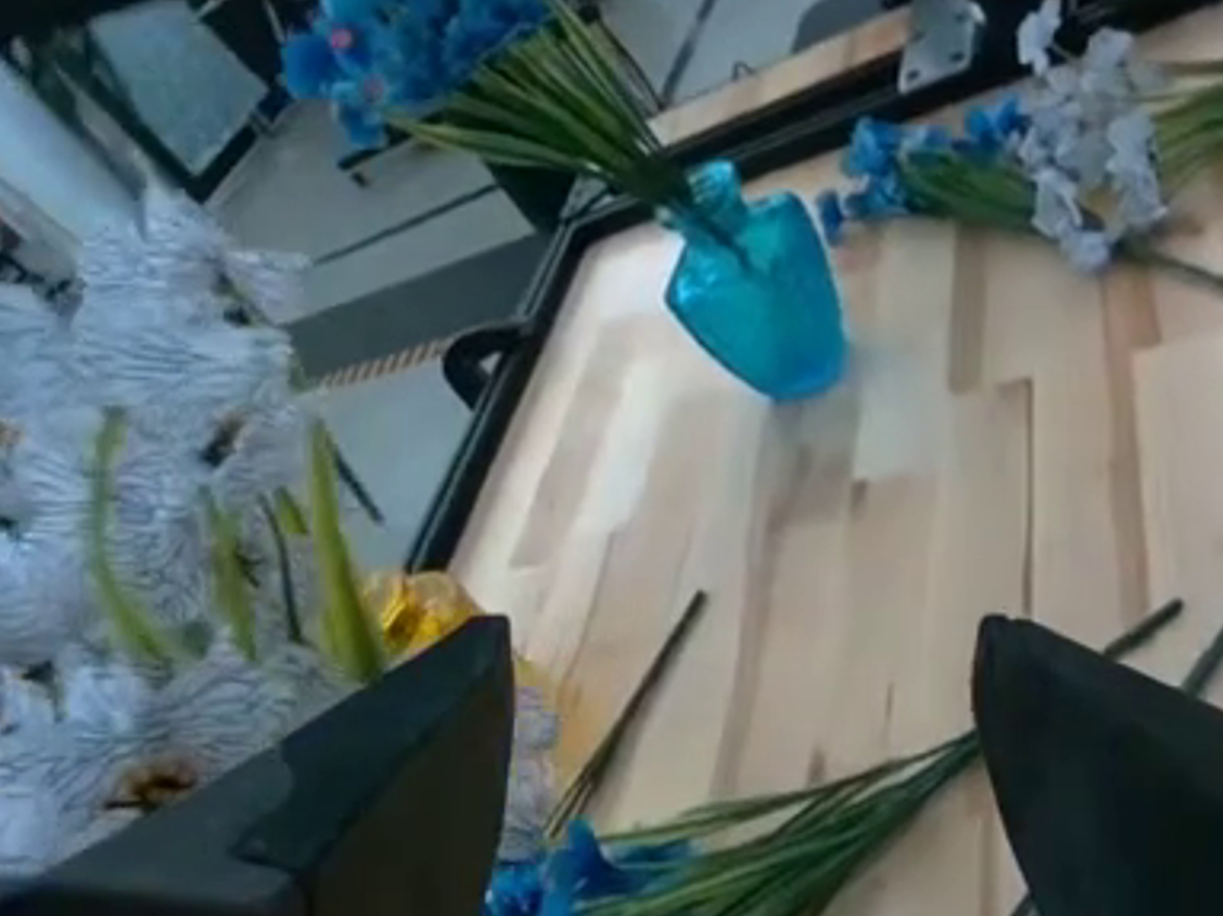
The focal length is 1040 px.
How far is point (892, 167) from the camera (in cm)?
60.2
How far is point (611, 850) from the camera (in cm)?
40.6
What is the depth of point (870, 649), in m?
0.43
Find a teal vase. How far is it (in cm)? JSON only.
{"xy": [755, 304], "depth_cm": 52.8}
